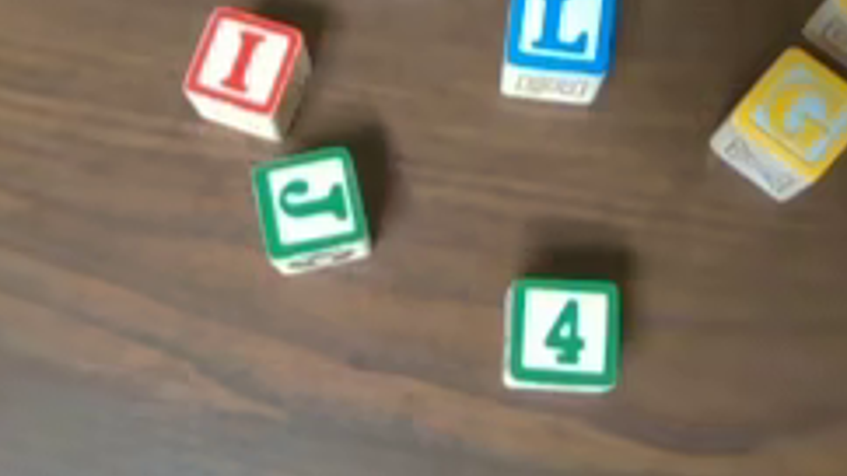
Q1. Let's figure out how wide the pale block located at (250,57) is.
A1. 3.5cm

